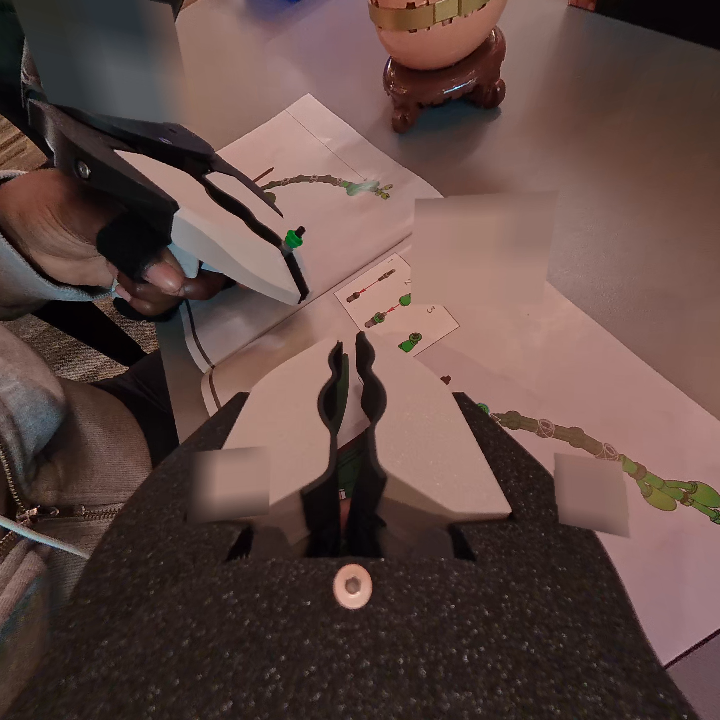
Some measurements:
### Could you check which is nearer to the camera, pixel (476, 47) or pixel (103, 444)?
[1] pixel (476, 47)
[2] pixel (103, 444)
[1]

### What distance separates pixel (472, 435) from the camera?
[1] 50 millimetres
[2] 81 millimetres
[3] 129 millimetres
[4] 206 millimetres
[2]

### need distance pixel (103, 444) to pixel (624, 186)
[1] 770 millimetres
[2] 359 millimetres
[2]

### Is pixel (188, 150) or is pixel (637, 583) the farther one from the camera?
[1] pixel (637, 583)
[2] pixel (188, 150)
[2]

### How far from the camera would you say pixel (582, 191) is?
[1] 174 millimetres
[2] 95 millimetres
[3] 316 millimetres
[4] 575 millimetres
[1]

